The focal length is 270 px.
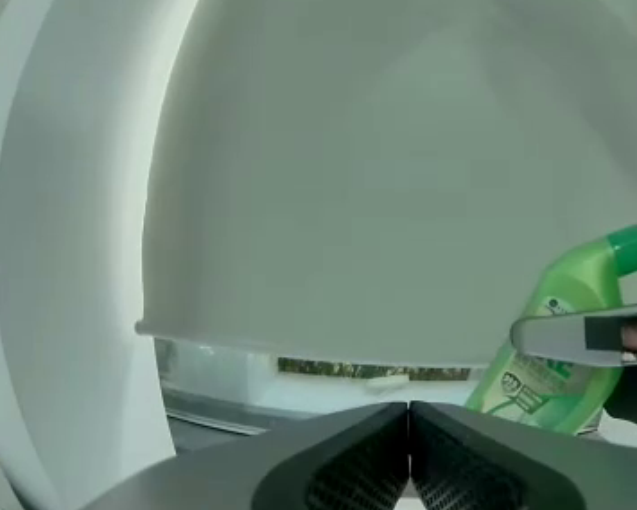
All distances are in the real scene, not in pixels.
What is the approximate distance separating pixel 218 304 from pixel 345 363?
15.9 centimetres

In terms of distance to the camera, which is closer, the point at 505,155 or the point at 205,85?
the point at 505,155

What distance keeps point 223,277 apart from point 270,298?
62 mm

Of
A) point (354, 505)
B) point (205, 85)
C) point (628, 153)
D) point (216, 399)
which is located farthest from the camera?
point (216, 399)

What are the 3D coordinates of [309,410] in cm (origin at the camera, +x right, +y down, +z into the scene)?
(-3.5, 33.8, 55.7)

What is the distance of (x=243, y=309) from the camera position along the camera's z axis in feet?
1.01

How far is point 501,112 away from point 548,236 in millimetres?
150

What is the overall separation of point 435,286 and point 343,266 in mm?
95

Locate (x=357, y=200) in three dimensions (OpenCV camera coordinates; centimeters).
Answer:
(3.9, -5.6, 27.5)

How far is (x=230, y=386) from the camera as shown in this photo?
0.61 meters

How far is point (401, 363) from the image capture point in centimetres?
25.7

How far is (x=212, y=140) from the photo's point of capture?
0.33m

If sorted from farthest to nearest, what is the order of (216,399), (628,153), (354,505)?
(216,399) > (628,153) > (354,505)

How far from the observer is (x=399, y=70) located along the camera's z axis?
268 mm

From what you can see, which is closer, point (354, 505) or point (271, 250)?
point (354, 505)

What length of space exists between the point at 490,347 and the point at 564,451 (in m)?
0.22

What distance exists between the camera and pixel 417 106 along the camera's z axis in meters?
0.26

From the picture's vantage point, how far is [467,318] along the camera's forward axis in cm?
23.9

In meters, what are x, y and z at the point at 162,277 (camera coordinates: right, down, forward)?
(-0.198, 0.026, 0.343)

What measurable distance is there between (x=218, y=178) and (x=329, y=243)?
15.6cm

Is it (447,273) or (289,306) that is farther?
(289,306)

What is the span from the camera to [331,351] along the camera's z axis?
0.28m

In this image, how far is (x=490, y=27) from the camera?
9.37 inches
